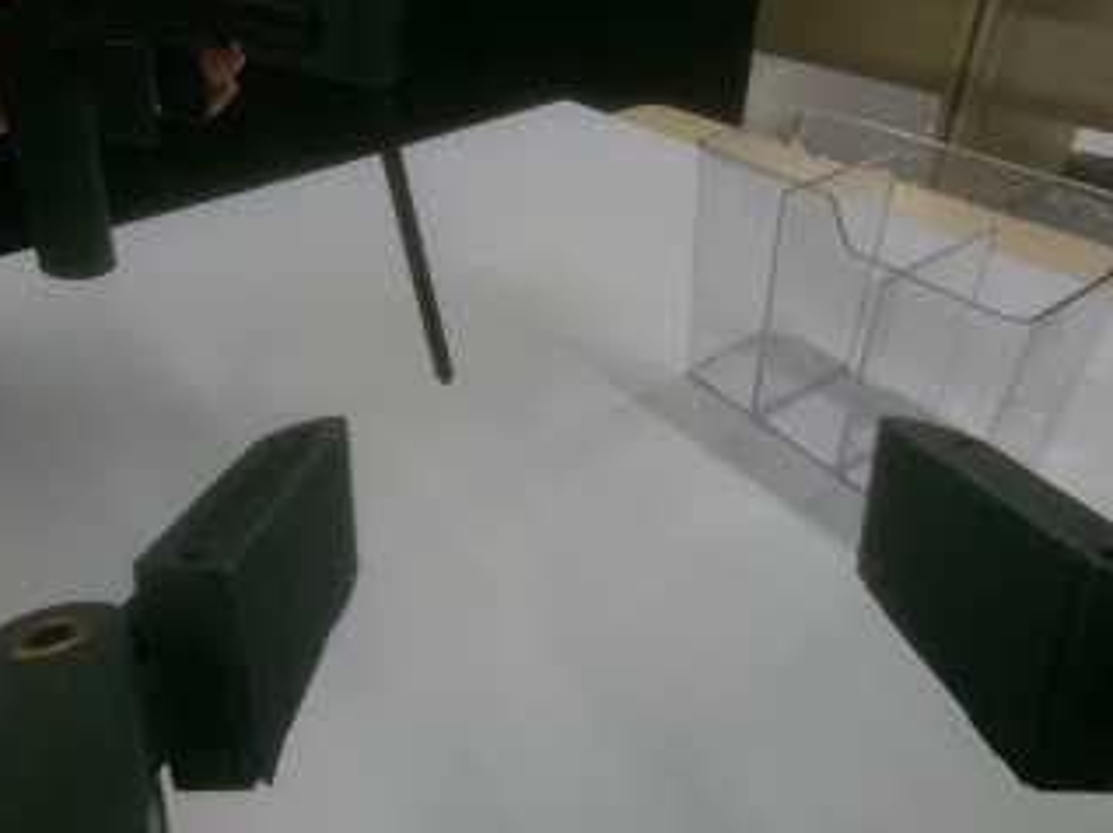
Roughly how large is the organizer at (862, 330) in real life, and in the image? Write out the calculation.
Real size ≈ 12.9 cm
Edge pixels: (699, 256), (1083, 367)
Size in pixels = √((1083 − 699)² + (367 − 256)²) = 400 px
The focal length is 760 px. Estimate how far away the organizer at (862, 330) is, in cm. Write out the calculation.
Distance from the camera = focal length × real size ÷ size in pixels = 760 × 12.9 ÷ 400 = 24.5 cm
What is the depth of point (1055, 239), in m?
0.24
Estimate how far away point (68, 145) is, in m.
0.23
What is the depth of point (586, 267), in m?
0.41
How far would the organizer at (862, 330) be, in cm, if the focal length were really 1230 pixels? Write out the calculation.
Distance from the camera = focal length × real size ÷ size in pixels = 1230 × 12.9 ÷ 400 = 39.7 cm
